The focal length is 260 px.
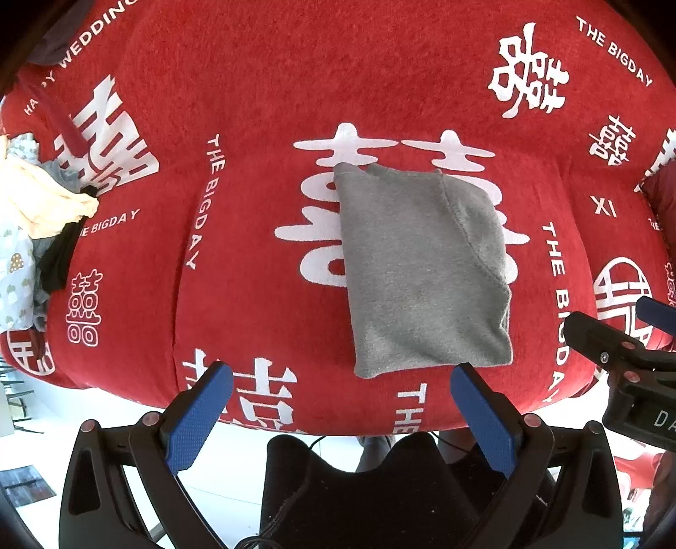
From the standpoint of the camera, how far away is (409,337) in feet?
0.893

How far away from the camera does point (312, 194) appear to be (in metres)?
0.383

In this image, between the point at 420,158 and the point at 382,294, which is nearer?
the point at 382,294

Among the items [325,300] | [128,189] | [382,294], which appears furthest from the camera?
[128,189]

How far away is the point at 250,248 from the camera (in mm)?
370

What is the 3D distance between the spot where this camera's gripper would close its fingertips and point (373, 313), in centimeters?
15.2

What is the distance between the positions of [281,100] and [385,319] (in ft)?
1.223

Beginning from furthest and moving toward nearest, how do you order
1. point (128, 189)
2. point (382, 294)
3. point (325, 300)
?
1. point (128, 189)
2. point (325, 300)
3. point (382, 294)

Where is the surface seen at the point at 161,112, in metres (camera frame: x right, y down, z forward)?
(-0.328, -0.323, 0.314)

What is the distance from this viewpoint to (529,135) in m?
0.351

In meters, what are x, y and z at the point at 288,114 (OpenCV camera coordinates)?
(-0.085, -0.292, 0.364)

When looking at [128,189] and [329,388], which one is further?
[128,189]

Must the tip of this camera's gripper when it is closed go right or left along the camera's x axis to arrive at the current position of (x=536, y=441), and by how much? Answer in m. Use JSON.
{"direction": "right", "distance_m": 0.062}

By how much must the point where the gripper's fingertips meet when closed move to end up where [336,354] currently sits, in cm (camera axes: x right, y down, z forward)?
(-0.4, 5.1, 19.7)

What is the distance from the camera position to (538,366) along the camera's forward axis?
0.300m

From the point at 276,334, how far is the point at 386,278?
0.537 ft

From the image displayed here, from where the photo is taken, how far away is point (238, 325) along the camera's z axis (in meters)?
0.348

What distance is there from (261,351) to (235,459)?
3.056 ft

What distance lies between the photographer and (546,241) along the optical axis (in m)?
0.334

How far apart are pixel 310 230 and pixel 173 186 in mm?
333

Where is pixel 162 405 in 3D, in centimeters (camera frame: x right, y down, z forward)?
(-33.1, 22.1, 36.9)

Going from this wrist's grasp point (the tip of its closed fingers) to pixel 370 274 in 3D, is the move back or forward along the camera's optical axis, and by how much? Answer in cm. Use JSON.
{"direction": "forward", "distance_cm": 15.7}

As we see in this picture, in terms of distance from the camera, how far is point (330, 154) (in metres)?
0.406

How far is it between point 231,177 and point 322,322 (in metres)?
0.316

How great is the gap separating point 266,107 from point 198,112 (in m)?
0.130

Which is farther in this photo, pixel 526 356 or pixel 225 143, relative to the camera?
pixel 225 143

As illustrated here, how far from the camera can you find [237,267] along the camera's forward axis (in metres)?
0.366
